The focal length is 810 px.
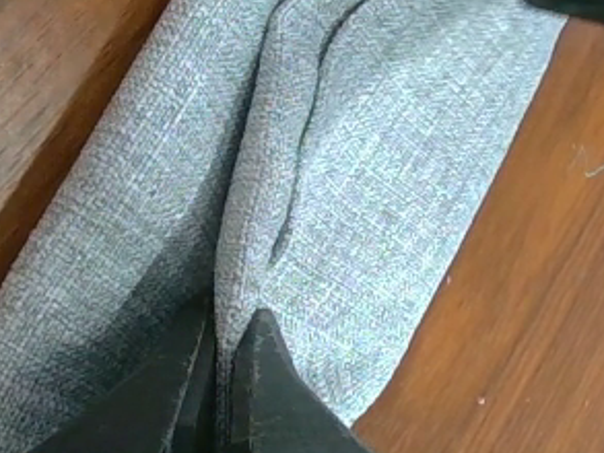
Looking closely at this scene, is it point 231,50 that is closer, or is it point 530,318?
point 231,50

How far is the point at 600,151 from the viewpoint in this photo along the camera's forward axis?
0.902 feet

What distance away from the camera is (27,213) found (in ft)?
0.41

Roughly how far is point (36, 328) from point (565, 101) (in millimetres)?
185

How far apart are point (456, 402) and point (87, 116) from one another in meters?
0.15

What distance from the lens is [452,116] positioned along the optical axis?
169 millimetres

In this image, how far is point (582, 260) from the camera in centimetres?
27.8

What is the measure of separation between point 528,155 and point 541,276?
0.04 metres

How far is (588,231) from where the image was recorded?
0.914 ft

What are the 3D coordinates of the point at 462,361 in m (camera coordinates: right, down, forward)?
(0.045, 0.038, 0.232)

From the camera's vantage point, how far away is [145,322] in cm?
13.2

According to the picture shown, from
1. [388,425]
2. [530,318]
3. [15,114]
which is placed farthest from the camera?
[530,318]

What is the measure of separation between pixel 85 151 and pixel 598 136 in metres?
0.20

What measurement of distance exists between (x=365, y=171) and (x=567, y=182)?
0.412 ft

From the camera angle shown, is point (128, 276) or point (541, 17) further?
point (541, 17)

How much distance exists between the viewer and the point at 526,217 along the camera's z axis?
0.24 meters

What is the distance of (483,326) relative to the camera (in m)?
0.24

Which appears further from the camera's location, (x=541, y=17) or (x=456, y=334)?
(x=456, y=334)

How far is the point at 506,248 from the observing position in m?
0.24

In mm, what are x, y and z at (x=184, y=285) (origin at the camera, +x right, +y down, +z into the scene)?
(-20, 10, 136)

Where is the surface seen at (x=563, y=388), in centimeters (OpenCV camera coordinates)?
(9.1, 5.6, 28.5)

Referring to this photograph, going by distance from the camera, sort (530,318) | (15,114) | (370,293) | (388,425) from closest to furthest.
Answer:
(15,114), (370,293), (388,425), (530,318)

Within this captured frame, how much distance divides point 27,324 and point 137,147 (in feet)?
0.10
